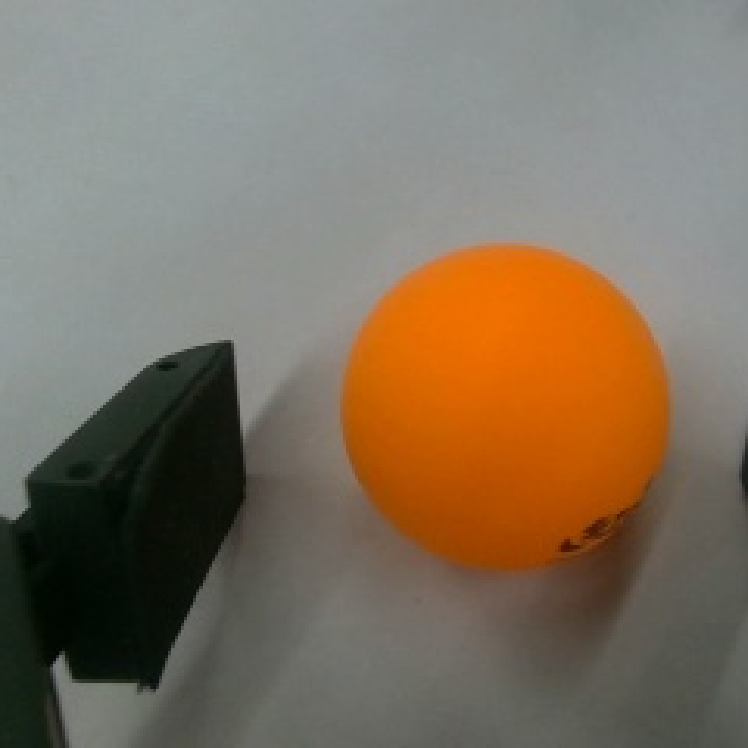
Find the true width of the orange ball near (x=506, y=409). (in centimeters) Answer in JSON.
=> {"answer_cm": 4}
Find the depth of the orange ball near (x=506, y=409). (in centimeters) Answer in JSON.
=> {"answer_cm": 7}
